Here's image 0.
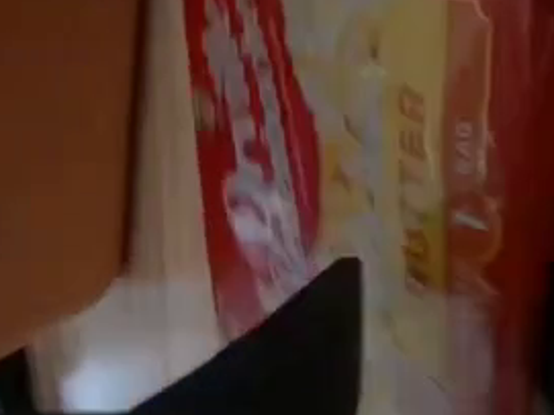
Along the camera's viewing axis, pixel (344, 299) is 9 centimeters out.
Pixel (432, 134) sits 9 centimeters from the camera.
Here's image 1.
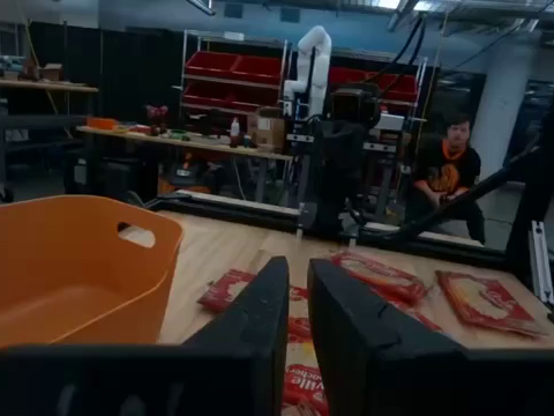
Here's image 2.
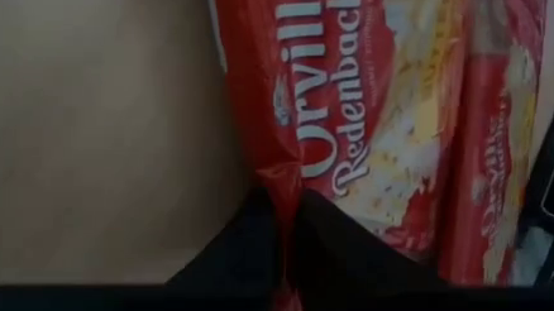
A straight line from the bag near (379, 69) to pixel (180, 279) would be 9 centimeters long.
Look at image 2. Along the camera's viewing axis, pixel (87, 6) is 8 centimeters out.
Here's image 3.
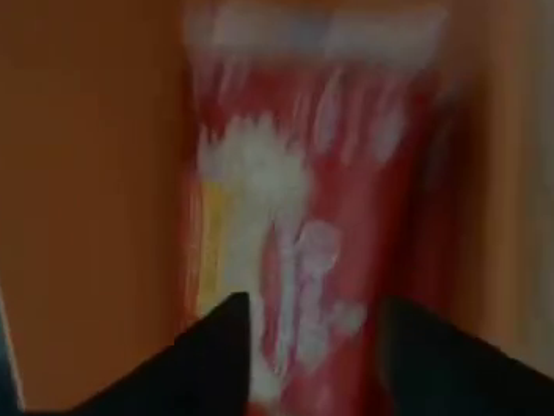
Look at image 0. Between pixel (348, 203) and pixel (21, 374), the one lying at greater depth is pixel (21, 374).
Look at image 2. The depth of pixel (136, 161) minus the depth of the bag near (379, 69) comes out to -3 centimeters.
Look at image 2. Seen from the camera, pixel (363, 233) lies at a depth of 8 centimeters.
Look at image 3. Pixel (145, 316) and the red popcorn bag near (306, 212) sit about 12 centimeters from each other.
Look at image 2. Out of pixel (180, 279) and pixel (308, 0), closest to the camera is pixel (180, 279).
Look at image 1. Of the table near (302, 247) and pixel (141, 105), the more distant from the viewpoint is pixel (141, 105).
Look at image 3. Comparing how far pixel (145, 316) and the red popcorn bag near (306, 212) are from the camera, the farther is pixel (145, 316).
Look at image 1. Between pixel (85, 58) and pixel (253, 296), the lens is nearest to pixel (253, 296).
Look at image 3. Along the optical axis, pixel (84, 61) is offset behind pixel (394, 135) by 6 centimeters.
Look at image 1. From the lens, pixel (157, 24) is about 417 centimeters away.
